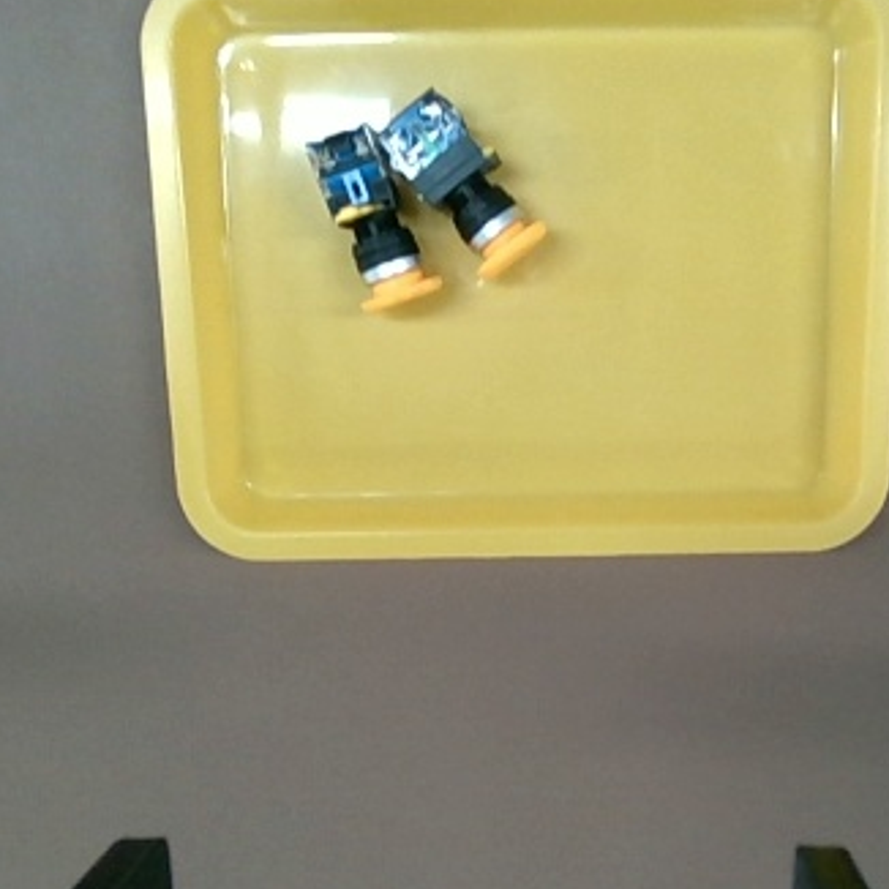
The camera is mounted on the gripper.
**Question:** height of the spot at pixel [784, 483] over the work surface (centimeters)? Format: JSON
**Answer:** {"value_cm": 0.0}

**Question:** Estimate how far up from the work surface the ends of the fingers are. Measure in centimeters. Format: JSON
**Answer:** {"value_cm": 36.2}

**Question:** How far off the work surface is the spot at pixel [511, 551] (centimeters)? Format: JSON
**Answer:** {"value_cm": 1.9}

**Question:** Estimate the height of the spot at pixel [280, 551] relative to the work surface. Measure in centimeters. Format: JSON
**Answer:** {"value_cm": 2.2}

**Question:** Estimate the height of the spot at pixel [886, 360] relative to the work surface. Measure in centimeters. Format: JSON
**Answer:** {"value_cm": 1.6}

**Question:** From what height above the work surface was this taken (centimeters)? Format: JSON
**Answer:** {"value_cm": 51.2}

